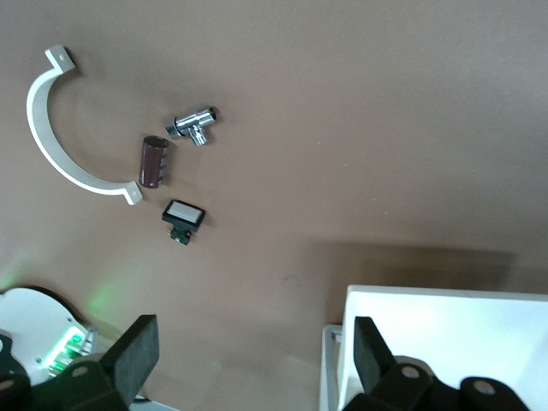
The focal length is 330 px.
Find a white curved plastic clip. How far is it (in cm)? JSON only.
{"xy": [54, 151], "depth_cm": 43.1}
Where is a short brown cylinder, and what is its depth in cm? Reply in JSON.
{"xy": [153, 161], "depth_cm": 40.5}
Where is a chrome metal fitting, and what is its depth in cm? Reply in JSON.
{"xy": [193, 127], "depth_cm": 38.3}
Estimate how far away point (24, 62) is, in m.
0.389
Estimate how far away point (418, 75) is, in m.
0.340
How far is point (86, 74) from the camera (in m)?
0.385
